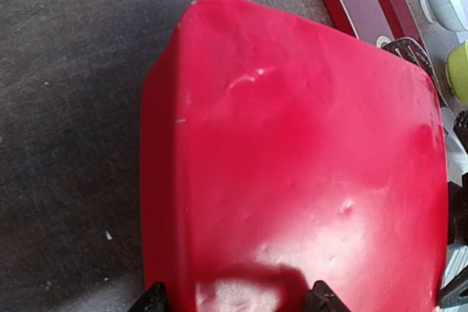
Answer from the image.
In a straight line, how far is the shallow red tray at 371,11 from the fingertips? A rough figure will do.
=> 31 centimetres
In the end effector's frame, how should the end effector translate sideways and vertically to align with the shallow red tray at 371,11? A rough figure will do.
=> 15 centimetres to the right, 11 centimetres up
